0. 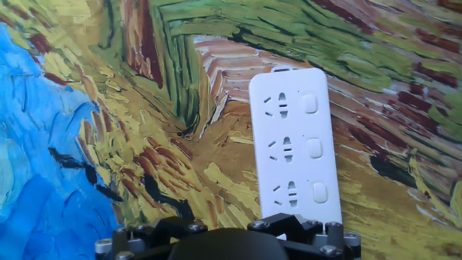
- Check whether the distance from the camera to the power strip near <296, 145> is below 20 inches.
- Yes.
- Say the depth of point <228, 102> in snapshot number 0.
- It's roughly 13.1 inches from the lens.
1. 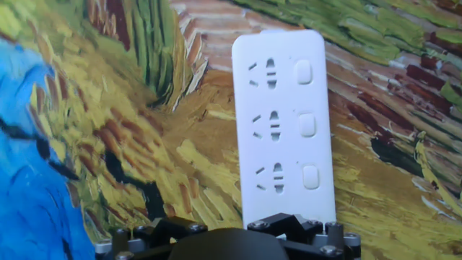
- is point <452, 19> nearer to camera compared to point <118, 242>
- No.
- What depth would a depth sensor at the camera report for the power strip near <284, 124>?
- 10.1 inches from the camera.
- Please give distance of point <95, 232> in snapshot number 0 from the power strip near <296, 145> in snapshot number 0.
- Looks like 8.7 inches.
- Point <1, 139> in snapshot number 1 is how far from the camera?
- About 11.2 inches from the camera.
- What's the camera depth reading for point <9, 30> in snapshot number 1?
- Around 11.1 inches.
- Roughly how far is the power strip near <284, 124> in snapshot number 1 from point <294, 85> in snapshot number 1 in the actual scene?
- Roughly 1.2 inches.
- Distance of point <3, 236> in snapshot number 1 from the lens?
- Close to 11.2 inches.
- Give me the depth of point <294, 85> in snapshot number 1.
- 10.0 inches, roughly.
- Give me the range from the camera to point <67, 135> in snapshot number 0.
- That's 13.2 inches.
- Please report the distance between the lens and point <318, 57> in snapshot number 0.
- Roughly 12.9 inches.
